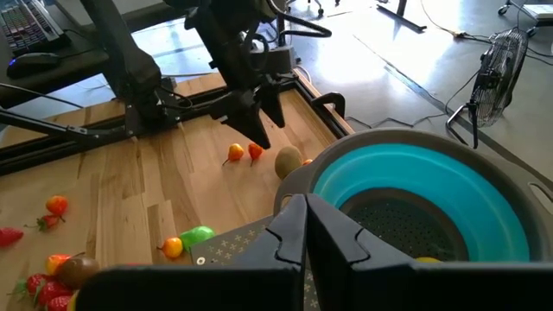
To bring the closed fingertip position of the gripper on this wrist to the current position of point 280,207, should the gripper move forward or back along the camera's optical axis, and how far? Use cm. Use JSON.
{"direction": "forward", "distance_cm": 14.0}

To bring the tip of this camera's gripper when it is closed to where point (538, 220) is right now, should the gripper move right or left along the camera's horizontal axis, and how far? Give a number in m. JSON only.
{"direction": "right", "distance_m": 0.199}

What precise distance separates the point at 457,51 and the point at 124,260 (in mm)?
2984

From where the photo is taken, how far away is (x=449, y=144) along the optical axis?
11.51 inches

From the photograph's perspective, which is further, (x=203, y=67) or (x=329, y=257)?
(x=203, y=67)

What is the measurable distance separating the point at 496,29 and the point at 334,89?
6.147 ft

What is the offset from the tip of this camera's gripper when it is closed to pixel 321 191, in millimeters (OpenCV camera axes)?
(30, 18, 177)

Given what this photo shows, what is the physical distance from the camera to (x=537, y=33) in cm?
259.5

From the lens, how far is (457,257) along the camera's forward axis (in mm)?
279

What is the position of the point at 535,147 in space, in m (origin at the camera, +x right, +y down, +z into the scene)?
(1.543, -0.048, 1.686)

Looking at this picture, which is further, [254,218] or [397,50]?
[397,50]

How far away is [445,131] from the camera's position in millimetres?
1822

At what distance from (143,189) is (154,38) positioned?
300.9 cm

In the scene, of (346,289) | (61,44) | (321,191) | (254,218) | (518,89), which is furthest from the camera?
(518,89)

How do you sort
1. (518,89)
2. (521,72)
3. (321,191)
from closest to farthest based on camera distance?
(321,191), (518,89), (521,72)

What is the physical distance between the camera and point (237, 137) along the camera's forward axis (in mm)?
635

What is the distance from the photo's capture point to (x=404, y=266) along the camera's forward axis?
3.9 centimetres

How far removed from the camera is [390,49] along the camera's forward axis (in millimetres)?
2608

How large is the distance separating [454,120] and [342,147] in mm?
1936

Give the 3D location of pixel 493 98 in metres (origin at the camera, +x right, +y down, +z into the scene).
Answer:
(1.201, -0.319, 1.571)

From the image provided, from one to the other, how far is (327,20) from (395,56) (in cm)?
101.3

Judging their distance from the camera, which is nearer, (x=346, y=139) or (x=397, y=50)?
(x=346, y=139)

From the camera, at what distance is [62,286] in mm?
408

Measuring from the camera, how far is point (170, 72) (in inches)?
98.09

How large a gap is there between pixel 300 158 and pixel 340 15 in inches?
125.46

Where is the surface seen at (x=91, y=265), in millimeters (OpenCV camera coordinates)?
(-297, 172, 429)

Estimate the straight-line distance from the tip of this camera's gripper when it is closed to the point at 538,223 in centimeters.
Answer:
23.2
